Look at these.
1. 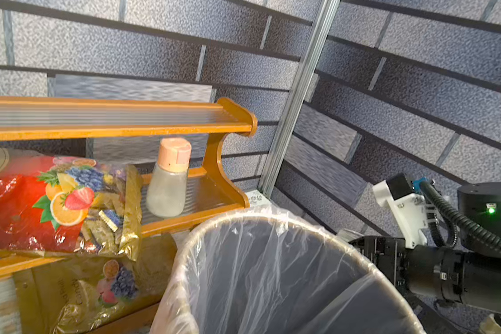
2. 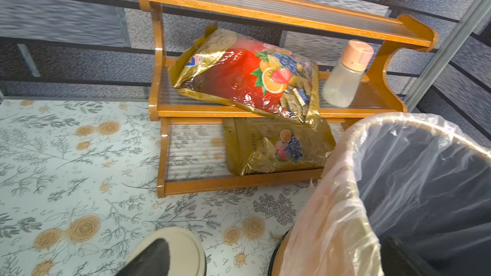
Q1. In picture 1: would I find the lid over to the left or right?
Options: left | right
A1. left

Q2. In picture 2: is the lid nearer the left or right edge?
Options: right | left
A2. right

